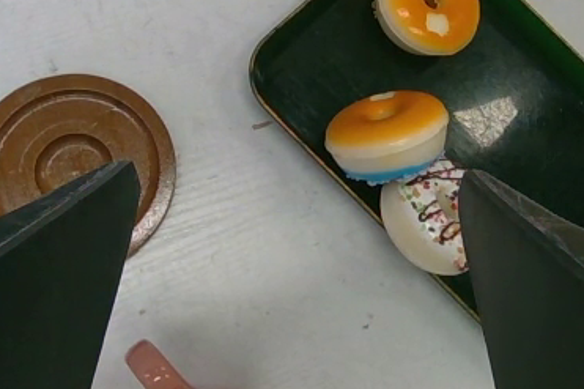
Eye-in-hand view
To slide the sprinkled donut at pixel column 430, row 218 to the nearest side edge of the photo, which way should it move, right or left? right
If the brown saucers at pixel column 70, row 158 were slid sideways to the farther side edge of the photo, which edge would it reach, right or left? right
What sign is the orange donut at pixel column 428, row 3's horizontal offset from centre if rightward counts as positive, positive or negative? positive
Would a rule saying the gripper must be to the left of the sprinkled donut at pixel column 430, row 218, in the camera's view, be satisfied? yes
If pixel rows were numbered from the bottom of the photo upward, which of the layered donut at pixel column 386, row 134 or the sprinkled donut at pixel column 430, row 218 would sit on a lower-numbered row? the sprinkled donut
